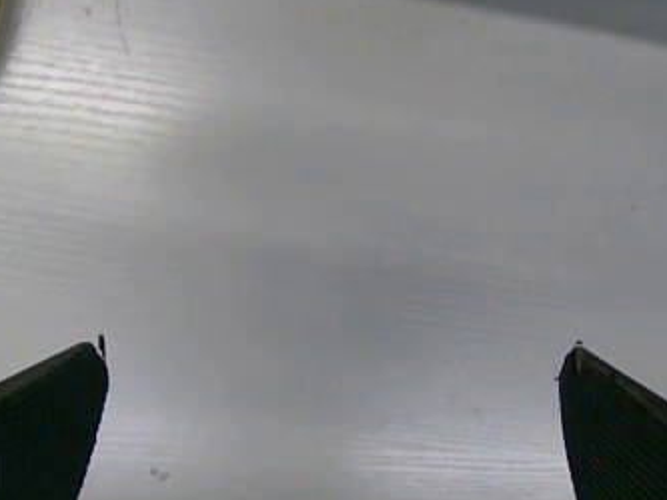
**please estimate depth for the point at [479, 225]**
about 15.2 inches

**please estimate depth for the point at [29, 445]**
about 4.5 inches

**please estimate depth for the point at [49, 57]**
about 13.4 inches

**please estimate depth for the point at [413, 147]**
about 14.8 inches

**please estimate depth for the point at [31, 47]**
about 13.3 inches

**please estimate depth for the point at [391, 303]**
about 15.1 inches

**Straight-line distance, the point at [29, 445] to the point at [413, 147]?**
about 11.2 inches

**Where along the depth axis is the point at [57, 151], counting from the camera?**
about 13.7 inches

